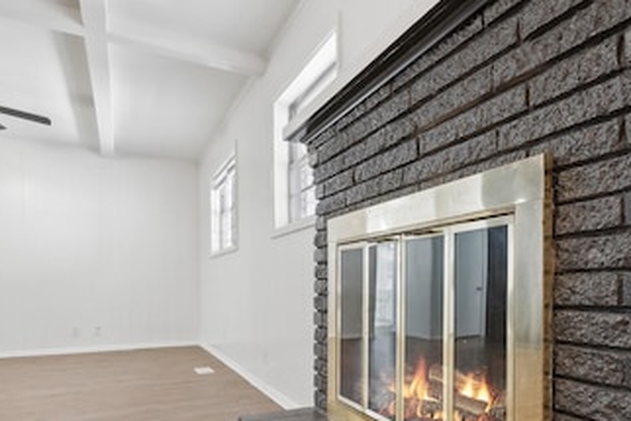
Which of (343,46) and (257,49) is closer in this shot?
(343,46)

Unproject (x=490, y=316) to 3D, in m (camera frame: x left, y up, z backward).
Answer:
(-0.47, -0.28, -1.14)

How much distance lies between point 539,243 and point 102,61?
143 inches

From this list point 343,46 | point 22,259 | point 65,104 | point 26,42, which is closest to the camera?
point 343,46

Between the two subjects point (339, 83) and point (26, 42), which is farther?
point (26, 42)

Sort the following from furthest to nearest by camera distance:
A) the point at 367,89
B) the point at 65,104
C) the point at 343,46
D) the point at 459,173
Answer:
the point at 65,104, the point at 343,46, the point at 367,89, the point at 459,173

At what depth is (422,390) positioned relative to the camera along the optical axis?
1.42 meters

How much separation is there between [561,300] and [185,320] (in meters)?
6.59

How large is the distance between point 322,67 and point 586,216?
8.02ft

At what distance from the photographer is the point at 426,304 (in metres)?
1.43

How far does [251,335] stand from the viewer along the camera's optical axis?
4223 millimetres

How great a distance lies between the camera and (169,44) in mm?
3639

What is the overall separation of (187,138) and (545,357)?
5.72m

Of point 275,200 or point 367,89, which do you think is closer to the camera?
point 367,89

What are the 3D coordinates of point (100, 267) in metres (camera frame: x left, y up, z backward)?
(2.68, -0.82, -6.76)

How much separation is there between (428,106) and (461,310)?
2.16ft

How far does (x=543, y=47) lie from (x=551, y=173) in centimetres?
30

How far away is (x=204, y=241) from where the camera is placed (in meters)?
6.80

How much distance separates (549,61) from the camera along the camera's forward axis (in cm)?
104

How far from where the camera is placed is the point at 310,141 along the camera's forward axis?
2477mm

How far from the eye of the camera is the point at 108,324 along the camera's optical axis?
6.65m

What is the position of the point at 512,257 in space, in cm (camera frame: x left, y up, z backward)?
(-48, -11, -105)

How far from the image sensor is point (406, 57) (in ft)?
5.17
